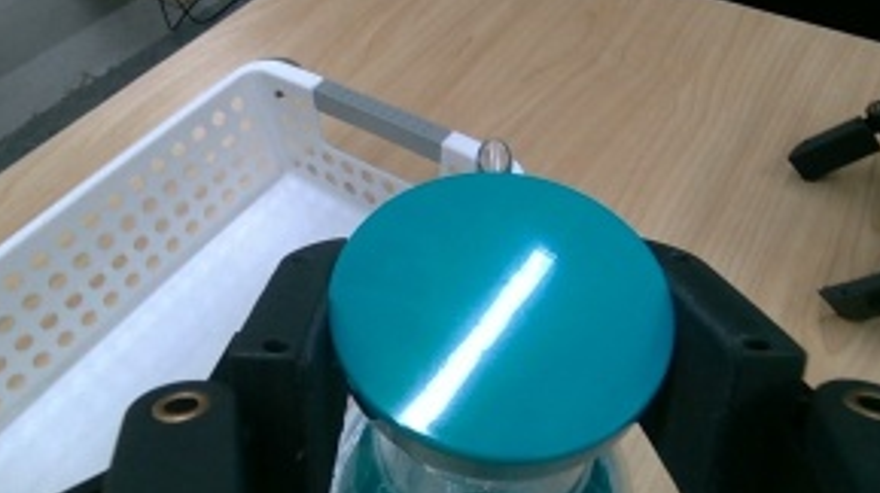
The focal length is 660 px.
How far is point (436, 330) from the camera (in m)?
0.079
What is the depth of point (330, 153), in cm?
36.3
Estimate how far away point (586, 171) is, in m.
0.392
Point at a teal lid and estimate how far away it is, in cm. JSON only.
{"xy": [500, 311], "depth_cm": 8.0}
